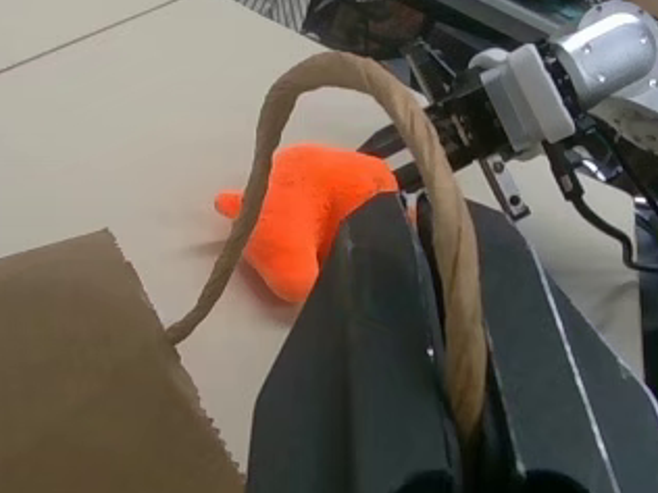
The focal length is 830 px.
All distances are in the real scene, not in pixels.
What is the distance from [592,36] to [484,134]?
0.270 feet

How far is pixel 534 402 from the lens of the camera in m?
0.06

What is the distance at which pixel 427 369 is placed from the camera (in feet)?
0.21

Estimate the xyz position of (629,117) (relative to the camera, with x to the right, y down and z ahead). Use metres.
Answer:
(0.176, -0.076, 0.474)

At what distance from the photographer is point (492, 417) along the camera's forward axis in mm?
63

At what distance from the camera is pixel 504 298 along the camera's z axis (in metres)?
0.07

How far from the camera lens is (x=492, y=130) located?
45.7 centimetres

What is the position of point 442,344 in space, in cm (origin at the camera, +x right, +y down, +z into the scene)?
(0.9, 0.8, 6.7)

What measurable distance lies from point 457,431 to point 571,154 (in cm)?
44.6

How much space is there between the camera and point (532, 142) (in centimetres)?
45.2

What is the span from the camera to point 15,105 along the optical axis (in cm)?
46.4

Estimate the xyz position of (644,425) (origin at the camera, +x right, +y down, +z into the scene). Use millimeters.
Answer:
(24, 14, 64)

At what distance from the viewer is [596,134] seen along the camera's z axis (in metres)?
0.47

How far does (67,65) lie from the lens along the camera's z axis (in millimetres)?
523
